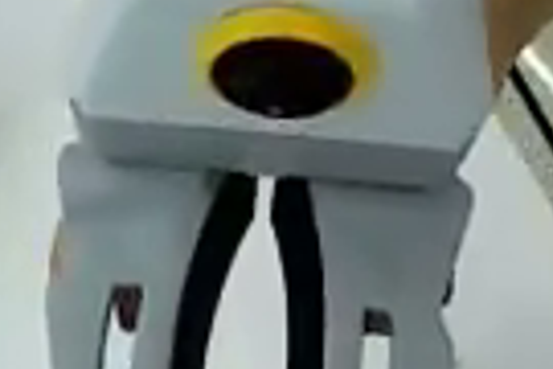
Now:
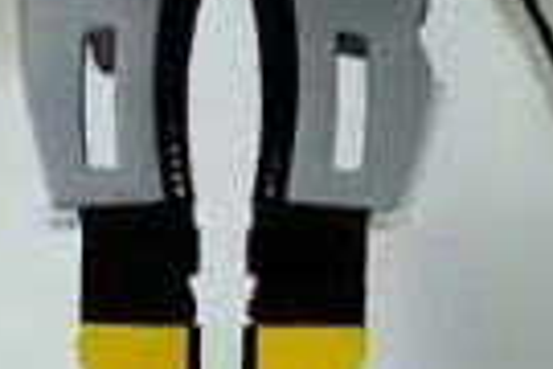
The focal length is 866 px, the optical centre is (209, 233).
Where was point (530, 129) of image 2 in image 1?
out of view
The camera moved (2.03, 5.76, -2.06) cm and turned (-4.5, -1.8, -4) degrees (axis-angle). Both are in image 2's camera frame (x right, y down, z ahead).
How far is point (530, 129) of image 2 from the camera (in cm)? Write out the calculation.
Same point in image 1: out of view, so can't triangulate
Estimated depth ~ 46.5 cm
